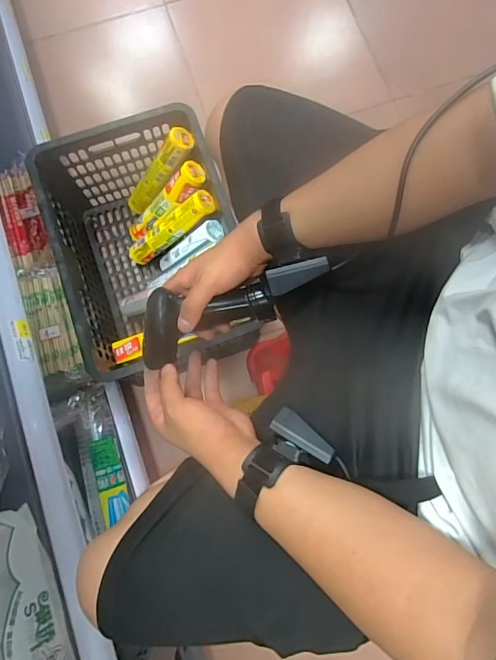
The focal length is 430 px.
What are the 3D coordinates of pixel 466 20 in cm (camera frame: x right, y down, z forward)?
(68.7, -97.6, 136.0)

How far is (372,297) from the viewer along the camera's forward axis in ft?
1.475

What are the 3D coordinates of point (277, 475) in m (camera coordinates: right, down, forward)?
(0.026, 0.129, 0.384)

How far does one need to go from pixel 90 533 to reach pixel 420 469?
62.0 cm

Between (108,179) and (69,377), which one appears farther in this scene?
(108,179)

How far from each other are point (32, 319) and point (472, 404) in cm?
74.0

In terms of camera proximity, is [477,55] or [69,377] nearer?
[69,377]

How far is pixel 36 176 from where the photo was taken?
838 millimetres

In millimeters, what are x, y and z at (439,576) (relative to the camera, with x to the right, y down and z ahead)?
(131, 169, 296)

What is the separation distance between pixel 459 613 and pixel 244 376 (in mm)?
797

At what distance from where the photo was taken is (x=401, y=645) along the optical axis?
0.287 meters

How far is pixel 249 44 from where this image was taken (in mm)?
1195

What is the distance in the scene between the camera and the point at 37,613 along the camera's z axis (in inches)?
19.01

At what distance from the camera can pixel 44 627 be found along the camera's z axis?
0.485m

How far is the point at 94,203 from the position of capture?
108.8cm

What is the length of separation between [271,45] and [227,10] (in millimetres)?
159

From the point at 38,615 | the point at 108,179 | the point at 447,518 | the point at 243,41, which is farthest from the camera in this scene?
the point at 243,41

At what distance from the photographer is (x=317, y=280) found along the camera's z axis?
0.461 meters

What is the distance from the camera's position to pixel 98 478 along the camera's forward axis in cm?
78.6

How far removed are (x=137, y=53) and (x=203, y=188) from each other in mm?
617

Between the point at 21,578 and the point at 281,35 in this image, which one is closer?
the point at 21,578

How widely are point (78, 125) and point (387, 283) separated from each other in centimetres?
125.0

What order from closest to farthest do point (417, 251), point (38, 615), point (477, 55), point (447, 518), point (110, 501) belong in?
point (447, 518), point (417, 251), point (38, 615), point (110, 501), point (477, 55)
